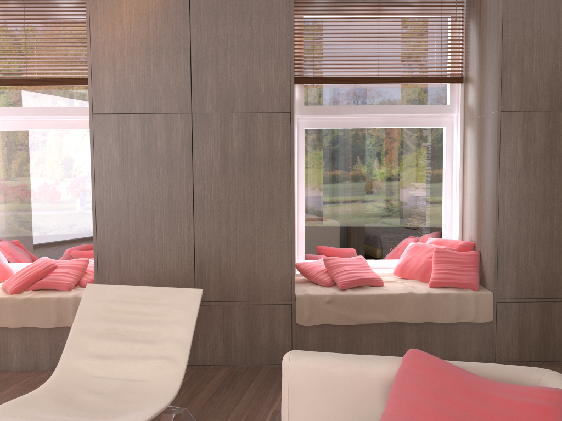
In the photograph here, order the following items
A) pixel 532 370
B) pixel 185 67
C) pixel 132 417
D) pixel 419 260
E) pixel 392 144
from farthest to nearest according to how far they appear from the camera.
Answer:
pixel 392 144
pixel 419 260
pixel 185 67
pixel 132 417
pixel 532 370

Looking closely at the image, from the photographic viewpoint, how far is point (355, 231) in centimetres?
414

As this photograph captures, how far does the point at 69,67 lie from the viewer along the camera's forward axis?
3.97 meters

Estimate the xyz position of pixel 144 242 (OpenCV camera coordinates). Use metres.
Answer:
(-0.95, 0.22, 3.40)

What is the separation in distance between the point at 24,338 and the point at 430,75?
369 cm

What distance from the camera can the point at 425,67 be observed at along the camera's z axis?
3.91 m

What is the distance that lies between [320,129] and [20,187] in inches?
101

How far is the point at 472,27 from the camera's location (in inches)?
149

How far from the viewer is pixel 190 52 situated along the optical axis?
10.9 ft

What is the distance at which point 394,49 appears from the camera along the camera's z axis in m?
3.90

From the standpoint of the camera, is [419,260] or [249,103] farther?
[419,260]

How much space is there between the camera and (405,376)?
4.87ft

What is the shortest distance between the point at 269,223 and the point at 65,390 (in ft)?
5.30

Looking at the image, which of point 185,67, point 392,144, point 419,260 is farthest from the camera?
point 392,144

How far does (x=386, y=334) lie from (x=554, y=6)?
2.54 metres

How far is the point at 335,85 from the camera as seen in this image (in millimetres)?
3995

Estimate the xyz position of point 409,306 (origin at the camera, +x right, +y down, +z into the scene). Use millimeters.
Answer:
(903, 675, 3430)

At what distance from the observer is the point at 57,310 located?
340 centimetres

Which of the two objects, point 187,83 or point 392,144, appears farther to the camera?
point 392,144

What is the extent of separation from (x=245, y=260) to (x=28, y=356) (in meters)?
1.69

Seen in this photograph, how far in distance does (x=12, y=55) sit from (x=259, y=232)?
2.53 metres

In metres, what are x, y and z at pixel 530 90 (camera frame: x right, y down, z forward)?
(1.72, -0.83, 3.36)
